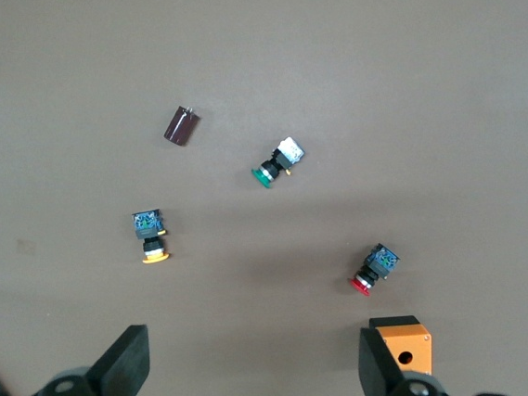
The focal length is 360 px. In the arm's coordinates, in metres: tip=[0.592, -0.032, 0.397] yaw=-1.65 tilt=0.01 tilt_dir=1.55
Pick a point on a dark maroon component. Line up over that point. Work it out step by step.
Dark maroon component: pixel (184, 121)
Going straight down, the gripper lands at: (273, 213)
Error right in the picture ≈ -0.125 m
Error up in the picture ≈ 0.138 m
Picture right, in the arm's axes = (cos(yaw), sin(yaw)) = (cos(-1.65), sin(-1.65)) = (-0.079, -0.997)
Picture up, in the arm's axes = (-sin(yaw), cos(yaw)) = (0.997, -0.079)
Move = error right × picture right + error up × picture up = -0.125 × (-0.079, -0.997) + 0.138 × (0.997, -0.079) = (0.147, 0.114) m
Target = tip + move = (0.592, -0.032) + (0.147, 0.114) = (0.739, 0.082) m
Length of the move = √(0.147² + 0.114²) = 0.186 m
Lined up before moving (within 0.02 m)? 0.186 ≥ 0.02, so no
